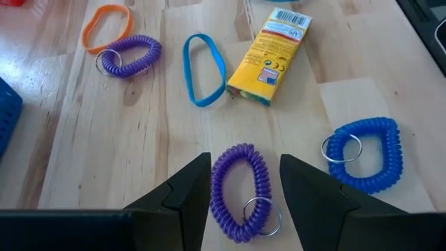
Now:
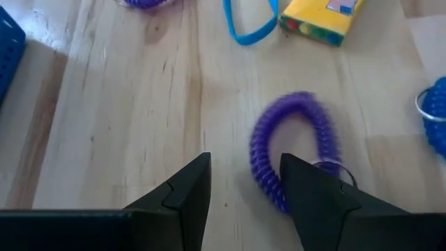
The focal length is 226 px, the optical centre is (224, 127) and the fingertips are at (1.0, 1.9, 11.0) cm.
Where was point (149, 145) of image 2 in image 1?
[127, 190]
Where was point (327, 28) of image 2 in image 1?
[259, 95]
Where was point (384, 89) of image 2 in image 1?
[302, 138]
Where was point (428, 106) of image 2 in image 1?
[329, 150]
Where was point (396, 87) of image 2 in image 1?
[310, 136]
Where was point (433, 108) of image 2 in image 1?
[332, 152]
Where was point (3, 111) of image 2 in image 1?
[2, 167]
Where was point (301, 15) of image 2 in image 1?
[240, 85]
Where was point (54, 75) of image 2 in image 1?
[47, 134]
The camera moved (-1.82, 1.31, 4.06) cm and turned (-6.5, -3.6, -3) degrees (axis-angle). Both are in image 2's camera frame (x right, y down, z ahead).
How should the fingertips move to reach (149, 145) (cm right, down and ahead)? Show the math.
Match in image 1: (127, 190)
Lens distortion: small, but the parallax is too slight for a reliable depth
Estimated depth ≈ 12.8 cm
Right of the camera = (x - centre x) × depth / focal length = (149 - 224) × 12.8 / 226 = -4.2 cm
Down from the camera = (y - centre y) × depth / focal length = (145 - 127) × 12.8 / 226 = 1.0 cm
Offset = (right, down, depth) - fingertips = (-4.2, 1.0, 12.8) - (1.0, 1.9, 11.0) = (-5.2, -0.9, 1.8) cm
Between the fingers? no
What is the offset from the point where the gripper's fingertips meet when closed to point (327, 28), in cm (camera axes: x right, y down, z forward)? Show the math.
Match in image 1: (259, 95)
Lens distortion: small
Corrected for the turn = (259, 95) rotated by (6.5, 3.6, 3) degrees = (277, 70)
Parallax in x = 277 - 327 = -50 px
Pixels from centre = 277 - 224 = 53 px
Depth = (focal length × move right - pixels from centre × move ahead) / parallax = (226 × (-1.82) - 53 × 4.06) / (-50) = (-411.32 - 215.18) / (-50) = -626.5 / (-50) = 12.5 cm
Right of the camera = (x - centre x) × depth / focal length = (327 - 224) × 12.5 / 226 = 5.7 cm
Down from the camera = (y - centre y) × depth / focal length = (28 - 127) × 12.5 / 226 = -5.5 cm
Offset = (right, down, depth) - fingertips = (5.7, -5.5, 12.5) - (1.0, 1.9, 11.0) = (4.7, -7.4, 1.5) cm
Between the fingers? no
